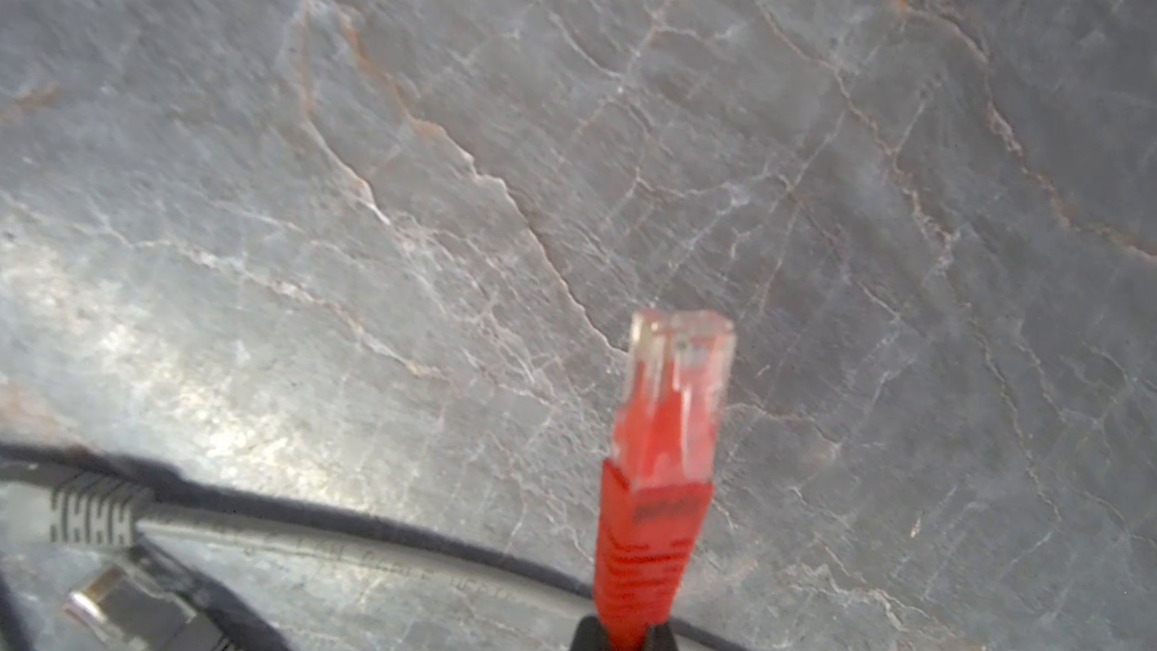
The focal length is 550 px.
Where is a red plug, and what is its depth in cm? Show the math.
Location: (665, 520)
Edges: (596, 557), (684, 570)
Apparent size = √((684 − 596)² + (570 − 557)²) = 89 px
Actual size ≈ 1.3 cm
Distance from the camera = focal length × actual size / apparent size = 550 × 1.3 / 89 = 8.0 cm
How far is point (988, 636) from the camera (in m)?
0.173
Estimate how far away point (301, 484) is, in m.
0.129
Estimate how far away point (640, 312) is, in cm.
13.1
